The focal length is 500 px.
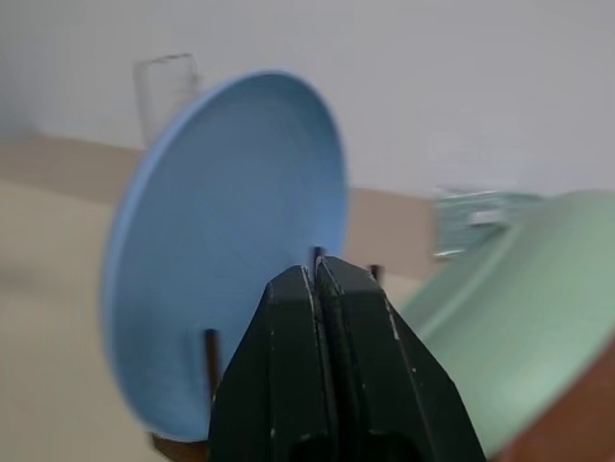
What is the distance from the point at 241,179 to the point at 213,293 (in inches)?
2.26

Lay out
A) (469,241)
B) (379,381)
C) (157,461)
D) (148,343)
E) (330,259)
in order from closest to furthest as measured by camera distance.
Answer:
(379,381)
(330,259)
(148,343)
(157,461)
(469,241)

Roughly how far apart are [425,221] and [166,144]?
444 mm

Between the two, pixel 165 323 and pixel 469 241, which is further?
pixel 469 241

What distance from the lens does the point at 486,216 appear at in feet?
1.797

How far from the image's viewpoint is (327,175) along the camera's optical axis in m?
0.303

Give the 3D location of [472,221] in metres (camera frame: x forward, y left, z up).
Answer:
(0.545, -0.174, 0.010)

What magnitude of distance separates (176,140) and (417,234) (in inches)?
15.95

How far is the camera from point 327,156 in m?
0.297

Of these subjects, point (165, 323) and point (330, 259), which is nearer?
point (330, 259)

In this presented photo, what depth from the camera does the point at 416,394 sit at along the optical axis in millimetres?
63

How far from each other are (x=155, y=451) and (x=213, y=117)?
0.617 ft

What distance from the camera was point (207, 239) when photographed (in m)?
0.228

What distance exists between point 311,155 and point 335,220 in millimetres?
48

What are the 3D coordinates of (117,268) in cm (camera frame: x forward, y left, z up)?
(16.7, 6.5, -1.3)

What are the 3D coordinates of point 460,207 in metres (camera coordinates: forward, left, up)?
(0.579, -0.172, 0.026)

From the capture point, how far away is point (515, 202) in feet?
1.865

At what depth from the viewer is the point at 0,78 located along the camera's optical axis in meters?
0.855

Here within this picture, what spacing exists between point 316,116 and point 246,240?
0.078 metres

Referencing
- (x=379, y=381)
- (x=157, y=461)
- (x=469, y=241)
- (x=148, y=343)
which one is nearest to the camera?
(x=379, y=381)

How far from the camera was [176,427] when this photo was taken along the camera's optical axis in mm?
218

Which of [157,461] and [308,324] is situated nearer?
[308,324]

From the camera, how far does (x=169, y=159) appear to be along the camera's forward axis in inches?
7.15
